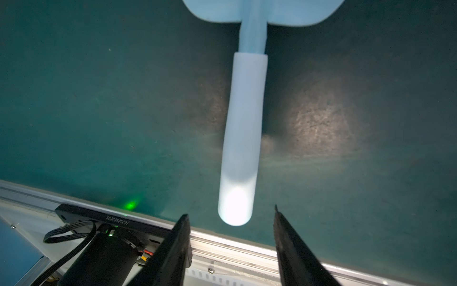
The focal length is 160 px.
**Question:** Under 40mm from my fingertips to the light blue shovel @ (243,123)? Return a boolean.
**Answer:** false

